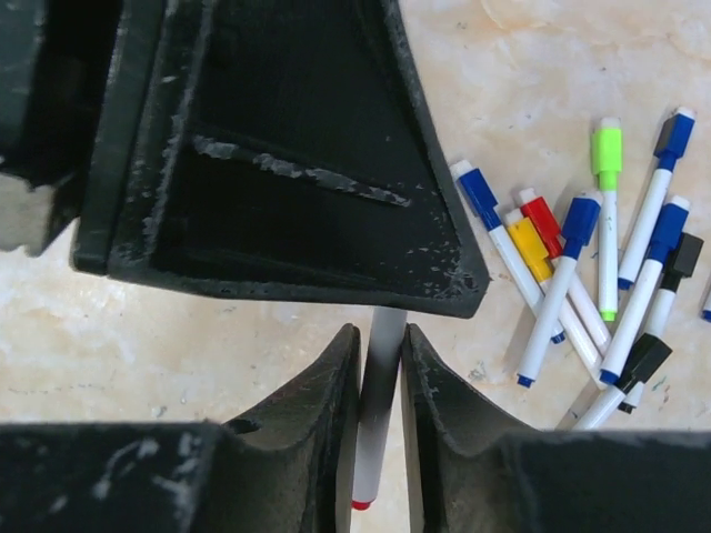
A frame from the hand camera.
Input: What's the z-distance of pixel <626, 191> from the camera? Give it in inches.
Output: 10.4 in
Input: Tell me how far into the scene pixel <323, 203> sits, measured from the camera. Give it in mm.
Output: 95 mm
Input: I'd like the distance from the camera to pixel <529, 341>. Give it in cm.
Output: 24.2 cm
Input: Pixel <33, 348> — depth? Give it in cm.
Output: 26.7 cm
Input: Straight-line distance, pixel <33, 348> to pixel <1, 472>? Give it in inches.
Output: 10.9 in
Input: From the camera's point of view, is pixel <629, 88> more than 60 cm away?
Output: no
